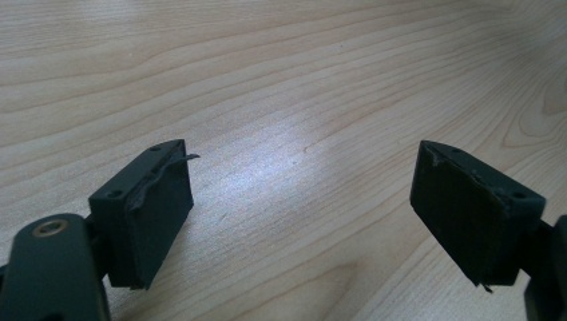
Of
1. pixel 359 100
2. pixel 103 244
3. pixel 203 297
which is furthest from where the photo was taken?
pixel 359 100

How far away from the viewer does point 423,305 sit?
0.12m

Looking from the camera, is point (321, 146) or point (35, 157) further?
point (321, 146)

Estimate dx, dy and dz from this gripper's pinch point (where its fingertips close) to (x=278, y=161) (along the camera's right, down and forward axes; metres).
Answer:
(-0.007, 0.005, 0.026)

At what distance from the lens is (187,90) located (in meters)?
0.14

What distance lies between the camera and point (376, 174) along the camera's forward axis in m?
0.15

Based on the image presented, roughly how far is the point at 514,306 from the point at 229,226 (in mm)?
138

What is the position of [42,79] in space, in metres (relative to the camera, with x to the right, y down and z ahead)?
(-0.098, -0.033, 0.117)

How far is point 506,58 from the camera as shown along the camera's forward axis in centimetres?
24.4

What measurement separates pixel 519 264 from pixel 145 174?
0.09 meters

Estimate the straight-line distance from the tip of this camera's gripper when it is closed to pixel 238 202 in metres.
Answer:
0.03

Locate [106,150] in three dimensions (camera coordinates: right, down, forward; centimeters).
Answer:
(-6.9, -0.4, 11.2)

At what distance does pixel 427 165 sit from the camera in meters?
0.09

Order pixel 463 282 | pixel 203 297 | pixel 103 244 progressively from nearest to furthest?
pixel 103 244
pixel 203 297
pixel 463 282

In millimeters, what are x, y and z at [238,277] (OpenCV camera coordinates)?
(-17, 43, 106)

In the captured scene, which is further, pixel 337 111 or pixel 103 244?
pixel 337 111

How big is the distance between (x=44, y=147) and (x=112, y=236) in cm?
6.8

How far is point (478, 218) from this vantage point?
0.07 m

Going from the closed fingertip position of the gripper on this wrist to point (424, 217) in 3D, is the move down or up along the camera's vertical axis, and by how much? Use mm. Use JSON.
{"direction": "down", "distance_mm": 23}

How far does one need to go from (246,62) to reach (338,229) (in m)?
0.10

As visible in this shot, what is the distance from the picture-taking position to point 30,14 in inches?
5.05

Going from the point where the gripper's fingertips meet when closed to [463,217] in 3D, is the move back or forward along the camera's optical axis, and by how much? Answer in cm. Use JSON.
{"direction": "back", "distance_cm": 2.9}

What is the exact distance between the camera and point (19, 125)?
0.351 feet

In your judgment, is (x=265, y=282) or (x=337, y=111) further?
(x=337, y=111)

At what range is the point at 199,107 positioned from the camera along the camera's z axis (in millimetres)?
133

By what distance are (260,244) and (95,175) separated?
6.7 centimetres

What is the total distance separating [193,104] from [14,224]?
76 millimetres
